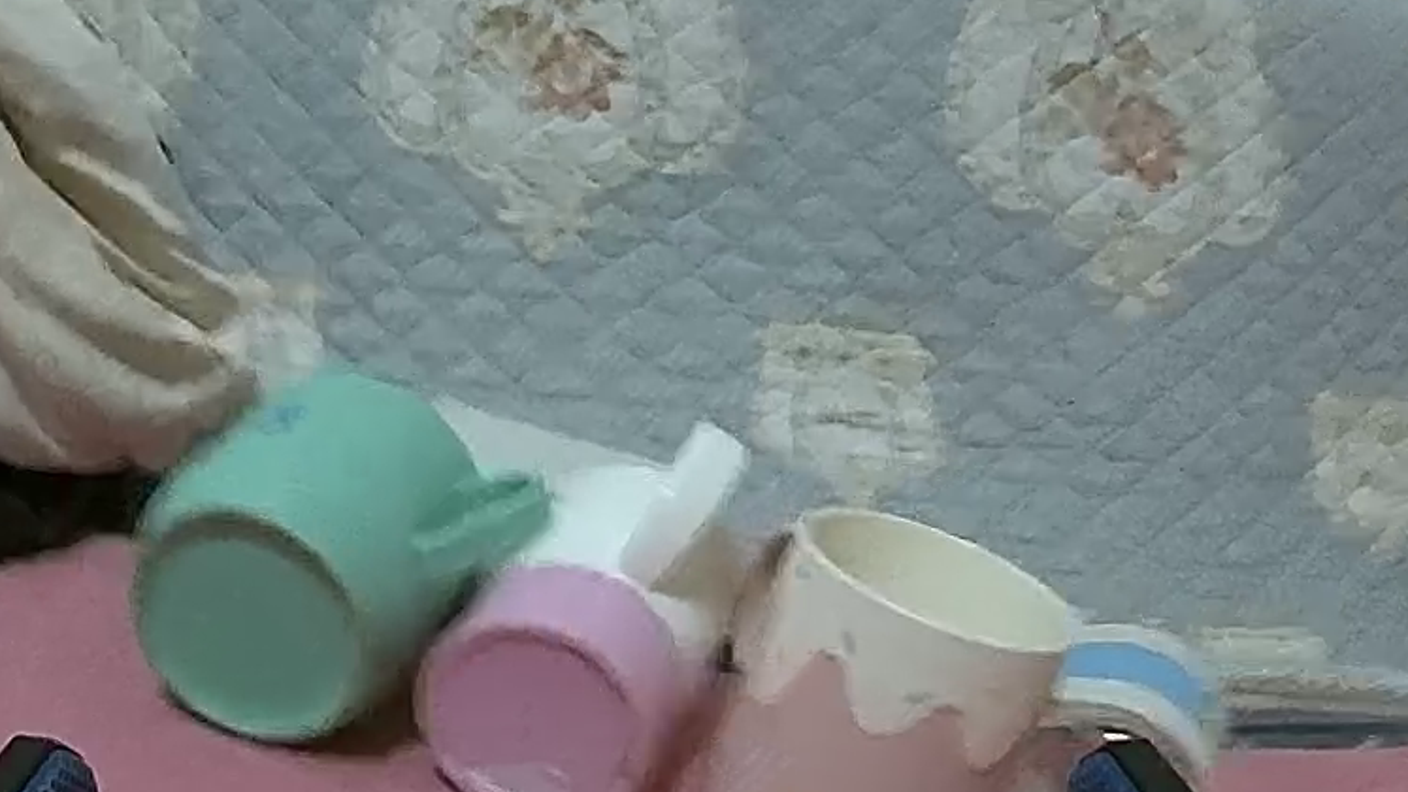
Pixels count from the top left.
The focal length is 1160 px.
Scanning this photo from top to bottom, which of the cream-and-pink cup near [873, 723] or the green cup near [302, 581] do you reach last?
The cream-and-pink cup

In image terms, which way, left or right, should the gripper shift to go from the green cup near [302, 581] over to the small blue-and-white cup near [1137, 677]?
Right

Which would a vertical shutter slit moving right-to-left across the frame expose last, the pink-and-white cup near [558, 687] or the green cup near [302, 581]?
The green cup

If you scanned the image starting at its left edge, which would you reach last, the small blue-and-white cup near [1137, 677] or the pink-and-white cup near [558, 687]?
The small blue-and-white cup

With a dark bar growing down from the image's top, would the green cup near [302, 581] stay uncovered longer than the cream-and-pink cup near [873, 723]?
No

